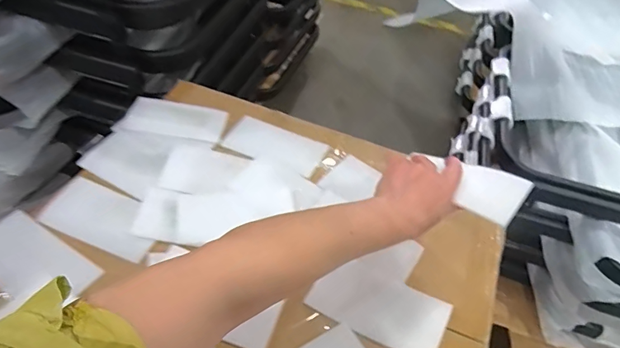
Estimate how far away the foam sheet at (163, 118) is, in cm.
62.1
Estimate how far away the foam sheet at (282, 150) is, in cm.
60.7
